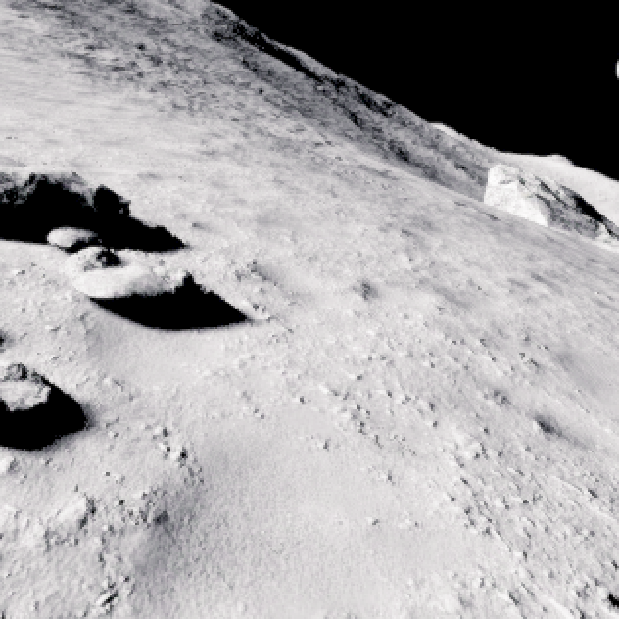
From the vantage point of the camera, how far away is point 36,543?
2.61 meters

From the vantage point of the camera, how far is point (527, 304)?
784cm

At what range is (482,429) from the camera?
4.44 meters

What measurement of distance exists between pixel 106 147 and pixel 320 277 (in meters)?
5.69

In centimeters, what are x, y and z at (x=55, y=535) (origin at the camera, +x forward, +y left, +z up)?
(268, 105, -90)

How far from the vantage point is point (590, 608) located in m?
3.20

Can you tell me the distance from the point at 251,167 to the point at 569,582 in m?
10.3

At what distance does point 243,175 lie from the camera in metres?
11.2

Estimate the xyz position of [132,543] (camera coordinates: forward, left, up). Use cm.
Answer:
(276, 75, -94)

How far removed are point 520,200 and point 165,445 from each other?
5117 centimetres

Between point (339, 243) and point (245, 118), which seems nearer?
point (339, 243)

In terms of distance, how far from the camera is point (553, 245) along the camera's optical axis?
15.3m

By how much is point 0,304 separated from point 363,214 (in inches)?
287

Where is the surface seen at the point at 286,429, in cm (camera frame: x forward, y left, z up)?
(382, 15, -66)

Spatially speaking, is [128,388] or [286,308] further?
[286,308]

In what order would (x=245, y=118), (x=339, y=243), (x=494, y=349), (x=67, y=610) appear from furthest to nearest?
(x=245, y=118) → (x=339, y=243) → (x=494, y=349) → (x=67, y=610)

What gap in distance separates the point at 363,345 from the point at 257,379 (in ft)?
4.00

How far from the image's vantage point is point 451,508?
3581mm

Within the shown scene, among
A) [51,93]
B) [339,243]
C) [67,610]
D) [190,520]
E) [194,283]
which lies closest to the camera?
[67,610]

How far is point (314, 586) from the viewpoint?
284 cm

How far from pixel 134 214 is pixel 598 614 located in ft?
18.2

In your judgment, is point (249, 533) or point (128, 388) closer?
point (249, 533)

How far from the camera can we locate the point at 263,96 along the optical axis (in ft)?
161
